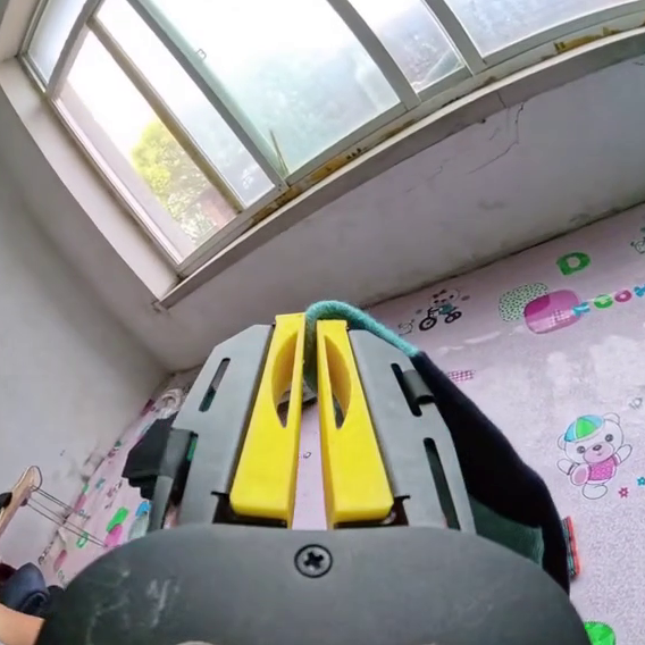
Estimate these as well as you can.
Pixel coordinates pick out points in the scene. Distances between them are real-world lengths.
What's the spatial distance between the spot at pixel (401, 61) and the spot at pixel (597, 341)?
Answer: 41.5 inches.
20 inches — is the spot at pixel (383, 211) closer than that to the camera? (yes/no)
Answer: No.
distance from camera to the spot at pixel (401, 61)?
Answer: 34.4 inches.
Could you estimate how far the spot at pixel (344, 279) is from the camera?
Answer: 50.6 inches.
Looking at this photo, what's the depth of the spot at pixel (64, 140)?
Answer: 53.1 inches.
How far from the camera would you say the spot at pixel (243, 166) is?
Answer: 52.0 inches.
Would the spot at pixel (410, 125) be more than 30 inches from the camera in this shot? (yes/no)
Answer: Yes.
